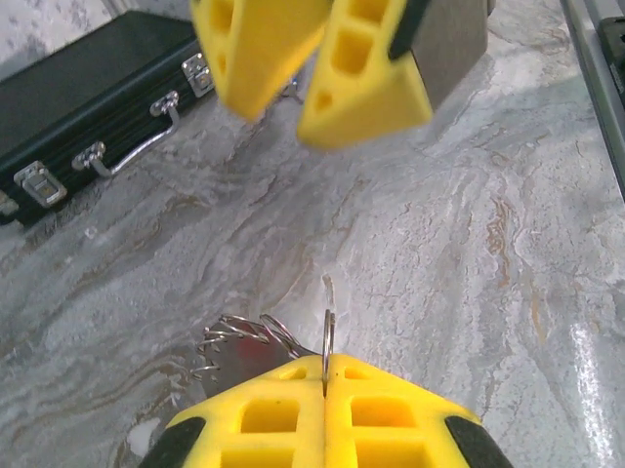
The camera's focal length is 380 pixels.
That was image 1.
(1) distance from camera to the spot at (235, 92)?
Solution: 12.4 cm
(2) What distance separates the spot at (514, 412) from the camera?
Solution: 20.1 cm
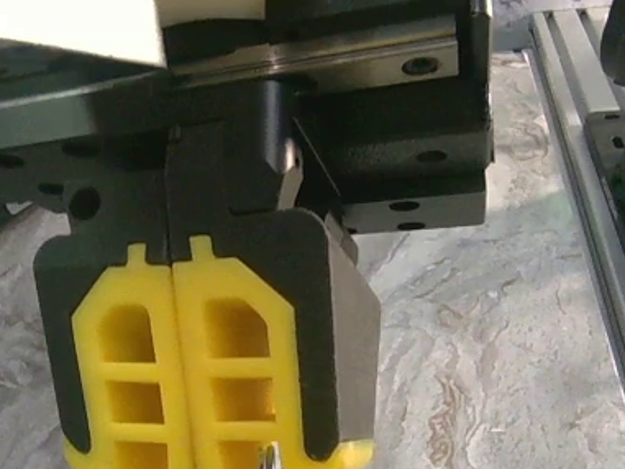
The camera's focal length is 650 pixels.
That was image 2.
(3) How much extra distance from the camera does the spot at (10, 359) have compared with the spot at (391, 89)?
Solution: 25.5 cm
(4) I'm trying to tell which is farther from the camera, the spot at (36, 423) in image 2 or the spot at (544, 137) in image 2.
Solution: The spot at (544, 137) in image 2
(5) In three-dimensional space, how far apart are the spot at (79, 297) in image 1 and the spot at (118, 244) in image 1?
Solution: 5.4 cm
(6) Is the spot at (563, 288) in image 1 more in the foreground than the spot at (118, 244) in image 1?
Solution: Yes
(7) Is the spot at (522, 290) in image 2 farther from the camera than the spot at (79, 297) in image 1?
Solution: Yes
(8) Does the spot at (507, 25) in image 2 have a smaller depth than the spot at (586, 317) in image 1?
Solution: No
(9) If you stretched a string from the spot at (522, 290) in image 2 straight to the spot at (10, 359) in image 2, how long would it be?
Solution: 30.5 cm
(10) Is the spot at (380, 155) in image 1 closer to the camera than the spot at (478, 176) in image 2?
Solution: No
